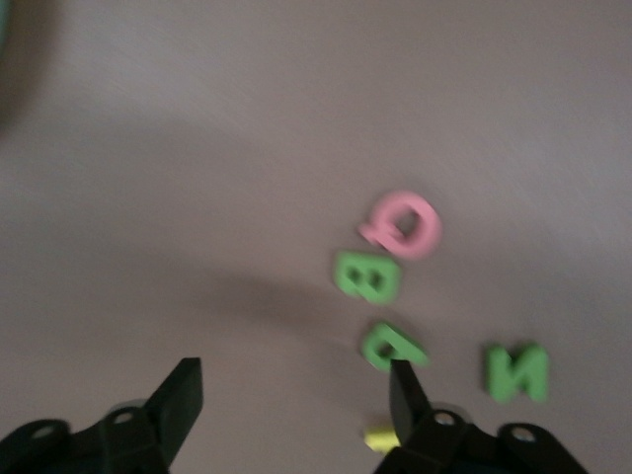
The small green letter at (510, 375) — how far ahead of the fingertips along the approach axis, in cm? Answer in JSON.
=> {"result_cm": 4.7}
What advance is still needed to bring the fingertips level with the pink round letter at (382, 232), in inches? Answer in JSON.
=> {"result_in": 1.7}
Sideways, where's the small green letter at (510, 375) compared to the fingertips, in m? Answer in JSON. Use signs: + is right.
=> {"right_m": 0.117}
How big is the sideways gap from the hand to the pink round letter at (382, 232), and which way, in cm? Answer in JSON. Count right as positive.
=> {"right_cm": 4.4}
